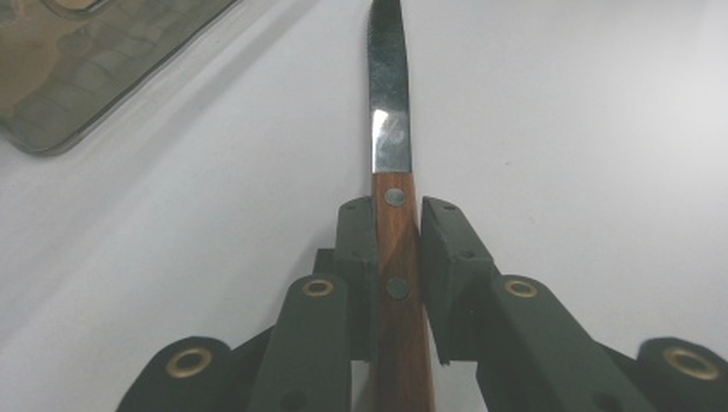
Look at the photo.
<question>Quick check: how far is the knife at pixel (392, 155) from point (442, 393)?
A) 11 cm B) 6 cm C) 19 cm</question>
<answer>B</answer>
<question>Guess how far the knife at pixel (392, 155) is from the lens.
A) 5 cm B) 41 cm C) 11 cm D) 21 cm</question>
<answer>C</answer>
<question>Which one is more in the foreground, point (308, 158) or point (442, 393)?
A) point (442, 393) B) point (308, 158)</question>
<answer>A</answer>
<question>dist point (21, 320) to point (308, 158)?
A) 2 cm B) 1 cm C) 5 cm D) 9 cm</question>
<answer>D</answer>
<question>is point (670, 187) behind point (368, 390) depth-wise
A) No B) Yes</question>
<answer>B</answer>
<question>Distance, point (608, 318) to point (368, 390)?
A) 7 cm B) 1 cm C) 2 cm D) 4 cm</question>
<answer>A</answer>
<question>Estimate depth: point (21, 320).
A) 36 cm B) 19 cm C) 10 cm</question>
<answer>C</answer>
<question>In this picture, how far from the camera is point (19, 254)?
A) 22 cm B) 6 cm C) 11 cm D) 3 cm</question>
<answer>C</answer>
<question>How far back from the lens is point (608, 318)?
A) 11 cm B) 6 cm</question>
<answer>A</answer>
